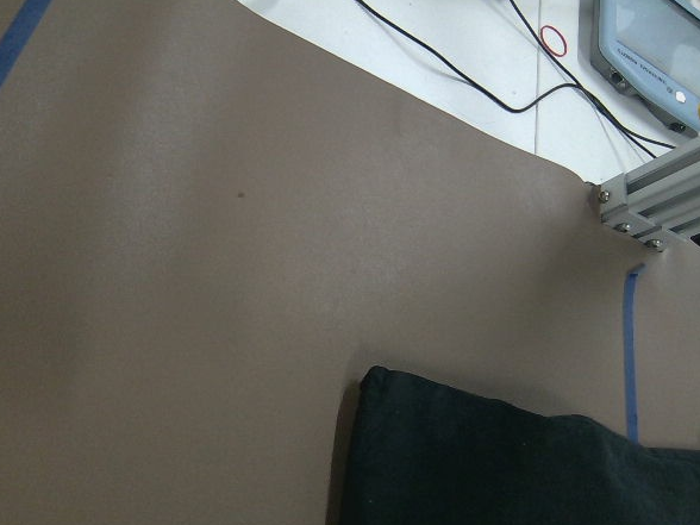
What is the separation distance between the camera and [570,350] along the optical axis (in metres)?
0.354

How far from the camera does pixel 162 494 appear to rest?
22.2cm

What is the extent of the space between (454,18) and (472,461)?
462mm

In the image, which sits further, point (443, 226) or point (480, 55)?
point (480, 55)

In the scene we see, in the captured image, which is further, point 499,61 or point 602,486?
point 499,61

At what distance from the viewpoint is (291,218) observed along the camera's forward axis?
11.42 inches

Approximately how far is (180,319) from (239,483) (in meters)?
0.076

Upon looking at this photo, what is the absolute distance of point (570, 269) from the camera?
14.78 inches

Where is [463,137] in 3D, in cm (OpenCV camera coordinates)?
(7.6, -8.3, 36.9)

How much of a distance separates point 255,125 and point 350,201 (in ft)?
0.218

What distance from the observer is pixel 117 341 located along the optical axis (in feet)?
0.763

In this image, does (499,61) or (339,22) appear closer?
(339,22)

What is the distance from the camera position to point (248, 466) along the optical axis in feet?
0.791

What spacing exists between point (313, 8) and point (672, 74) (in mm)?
478

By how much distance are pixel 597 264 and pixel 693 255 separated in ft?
0.384

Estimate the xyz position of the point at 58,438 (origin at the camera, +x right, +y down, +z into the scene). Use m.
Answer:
(-0.112, 0.068, 0.212)

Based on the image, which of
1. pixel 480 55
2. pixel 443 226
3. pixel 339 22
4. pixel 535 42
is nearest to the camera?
pixel 443 226

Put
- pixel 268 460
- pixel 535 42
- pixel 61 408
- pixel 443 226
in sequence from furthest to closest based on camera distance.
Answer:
pixel 535 42, pixel 443 226, pixel 268 460, pixel 61 408

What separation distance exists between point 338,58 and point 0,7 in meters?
0.179

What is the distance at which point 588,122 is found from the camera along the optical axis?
0.625m

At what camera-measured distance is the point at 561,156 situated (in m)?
0.584

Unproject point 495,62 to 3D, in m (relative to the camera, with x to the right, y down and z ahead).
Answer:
(0.154, -0.211, 0.584)

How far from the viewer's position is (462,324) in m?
0.321
